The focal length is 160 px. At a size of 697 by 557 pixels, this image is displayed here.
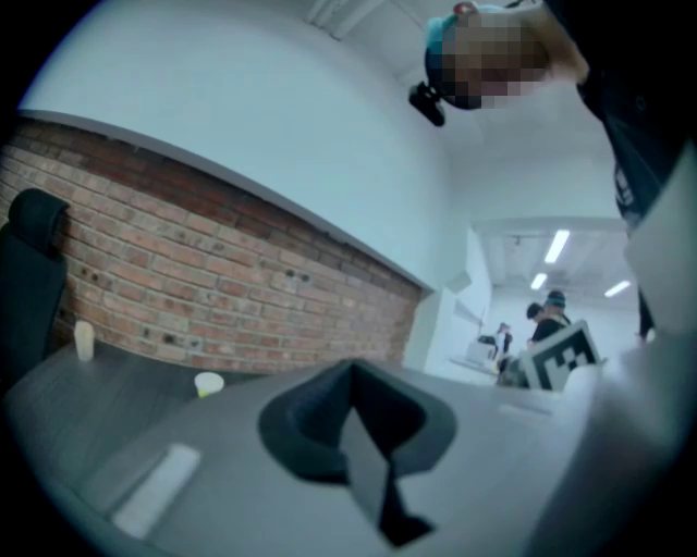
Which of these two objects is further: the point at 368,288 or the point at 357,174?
the point at 368,288

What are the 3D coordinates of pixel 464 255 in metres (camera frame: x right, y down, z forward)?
(0.912, -0.181, 1.156)

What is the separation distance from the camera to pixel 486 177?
1205 millimetres

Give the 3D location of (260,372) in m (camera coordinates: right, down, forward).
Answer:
(-0.358, 0.383, 0.561)

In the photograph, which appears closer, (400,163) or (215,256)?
(215,256)

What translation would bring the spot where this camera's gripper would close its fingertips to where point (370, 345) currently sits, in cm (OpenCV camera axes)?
(12.0, 36.8, 86.3)

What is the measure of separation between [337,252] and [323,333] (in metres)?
0.389

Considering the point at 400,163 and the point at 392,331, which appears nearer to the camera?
the point at 400,163

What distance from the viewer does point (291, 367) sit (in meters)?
0.646

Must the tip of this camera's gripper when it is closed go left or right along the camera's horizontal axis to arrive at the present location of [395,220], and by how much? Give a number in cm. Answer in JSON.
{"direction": "right", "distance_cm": 23.8}

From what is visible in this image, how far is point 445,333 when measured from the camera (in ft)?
4.435

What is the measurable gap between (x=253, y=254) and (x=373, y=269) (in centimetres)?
62.5

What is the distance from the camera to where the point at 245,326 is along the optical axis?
0.530 meters

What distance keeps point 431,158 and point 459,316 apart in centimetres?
218.7

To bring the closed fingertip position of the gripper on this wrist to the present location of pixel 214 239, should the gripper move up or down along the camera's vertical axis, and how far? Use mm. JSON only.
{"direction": "up", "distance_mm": 180}

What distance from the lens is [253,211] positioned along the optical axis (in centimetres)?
52.4

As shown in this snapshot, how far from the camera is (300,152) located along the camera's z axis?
485 mm

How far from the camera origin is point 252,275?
1.779 ft

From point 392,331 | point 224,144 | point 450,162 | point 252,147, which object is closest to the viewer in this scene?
point 224,144

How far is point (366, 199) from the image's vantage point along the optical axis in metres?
0.697

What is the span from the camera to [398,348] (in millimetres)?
1193

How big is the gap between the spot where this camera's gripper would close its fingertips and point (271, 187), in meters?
0.532

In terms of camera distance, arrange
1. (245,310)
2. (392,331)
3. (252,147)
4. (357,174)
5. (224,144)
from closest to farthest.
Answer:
(224,144) < (252,147) < (245,310) < (357,174) < (392,331)

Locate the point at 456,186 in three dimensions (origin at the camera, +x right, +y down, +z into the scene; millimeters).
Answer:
(1125, -964, 1429)

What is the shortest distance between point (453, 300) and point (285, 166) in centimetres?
163.8

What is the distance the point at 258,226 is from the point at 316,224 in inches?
8.69

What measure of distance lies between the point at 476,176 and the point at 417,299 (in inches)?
56.20
